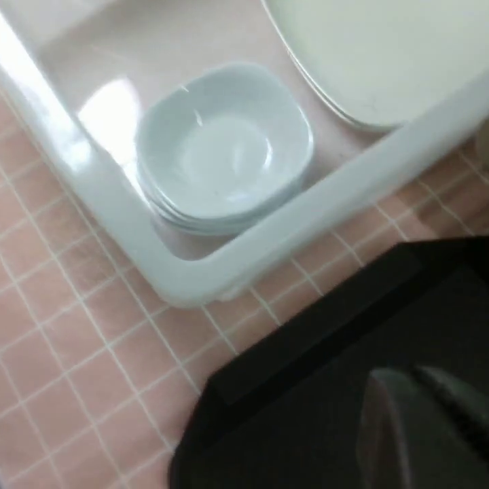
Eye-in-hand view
Operator: Teleop here, how wide is the glossy white ceramic dish at 225,140 so I can set the jaws? I need it in centimetres.
Robot: ~13.0 centimetres.
Operator: How far back from the lens is the glossy white ceramic dish at 225,140? I need it in centimetres.
Robot: ~47.7 centimetres.
